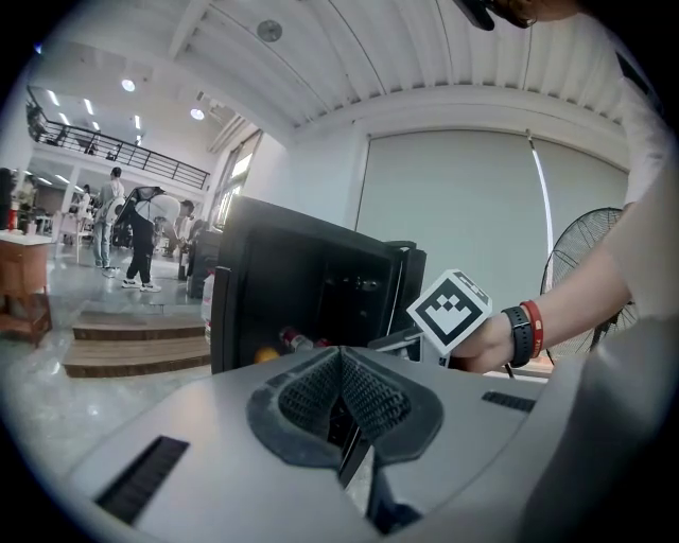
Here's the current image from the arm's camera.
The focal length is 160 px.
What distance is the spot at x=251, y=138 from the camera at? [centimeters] 417
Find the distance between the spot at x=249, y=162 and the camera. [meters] 3.54
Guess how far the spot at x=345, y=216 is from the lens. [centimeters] 150
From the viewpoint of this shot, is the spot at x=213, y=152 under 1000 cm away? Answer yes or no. yes
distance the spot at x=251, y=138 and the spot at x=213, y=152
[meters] 2.37
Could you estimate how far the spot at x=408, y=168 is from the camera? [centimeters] 144
